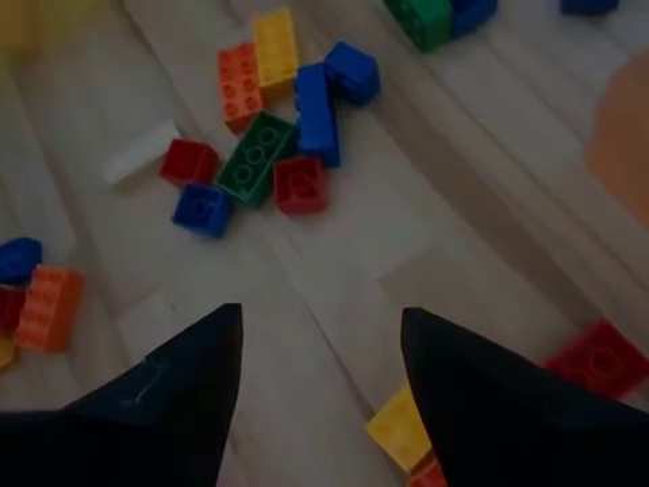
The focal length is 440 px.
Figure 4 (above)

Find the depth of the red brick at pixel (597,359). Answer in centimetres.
23.5 centimeters

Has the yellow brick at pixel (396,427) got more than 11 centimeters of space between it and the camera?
Yes

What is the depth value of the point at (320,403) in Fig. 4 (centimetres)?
27.7 centimeters

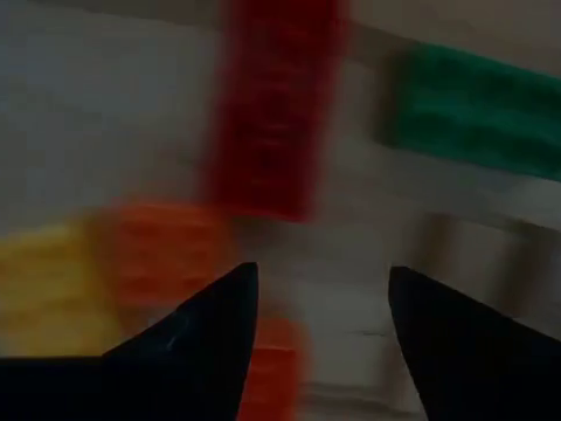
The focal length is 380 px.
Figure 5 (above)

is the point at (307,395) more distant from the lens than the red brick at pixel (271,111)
Yes

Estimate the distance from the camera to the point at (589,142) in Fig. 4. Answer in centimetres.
28.2 centimeters

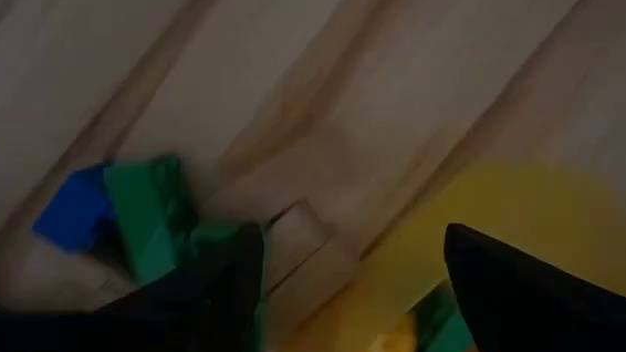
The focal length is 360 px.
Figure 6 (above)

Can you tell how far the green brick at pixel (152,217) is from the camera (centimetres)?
15.5 centimeters

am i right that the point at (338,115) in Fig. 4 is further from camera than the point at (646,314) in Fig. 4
Yes

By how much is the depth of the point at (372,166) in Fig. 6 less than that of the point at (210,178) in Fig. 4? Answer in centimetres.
13.3 centimeters

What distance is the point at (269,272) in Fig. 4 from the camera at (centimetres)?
30.5 centimeters

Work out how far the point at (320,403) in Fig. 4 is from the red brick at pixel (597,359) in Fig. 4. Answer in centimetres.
15.4 centimeters

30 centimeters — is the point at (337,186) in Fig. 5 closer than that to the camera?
Yes

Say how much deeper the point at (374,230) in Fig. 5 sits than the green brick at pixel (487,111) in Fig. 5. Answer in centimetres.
2.4 centimeters

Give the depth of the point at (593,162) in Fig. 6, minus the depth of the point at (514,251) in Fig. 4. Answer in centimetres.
-8.1 centimeters

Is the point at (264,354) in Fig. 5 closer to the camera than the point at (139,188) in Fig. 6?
Yes

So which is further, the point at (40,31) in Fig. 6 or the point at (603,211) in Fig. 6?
The point at (603,211) in Fig. 6

